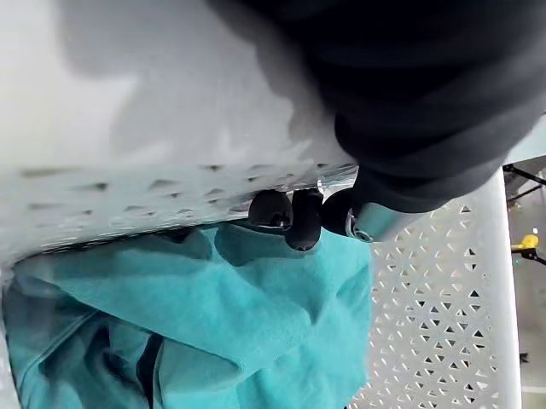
Is it more than 10 in from the camera to the teal garment at 213,324?
Answer: nope
How far is the teal garment at 213,324 located from point 223,281? Give it in inches.
Answer: roughly 0.7 in
Point 223,281 is further than point 387,215 by how much? Give it in inches.
Answer: 1.6 in.
From where this photo was taken, how far away is point 281,314? Give it in inches.
Answer: Approximately 4.9 in.
Camera-to-point 479,337 range? Give it in inches.
Answer: 6.8 in, roughly.
What's the range from the camera to point 173,184? Give it in inches.
Answer: Roughly 2.5 in.
How far is point 409,315 from where the picture was taken? Give it in inches.
Answer: Close to 7.9 in.
I'd like the distance from the camera to point 154,302. Give it in inches.
Answer: Its depth is about 4.3 in.
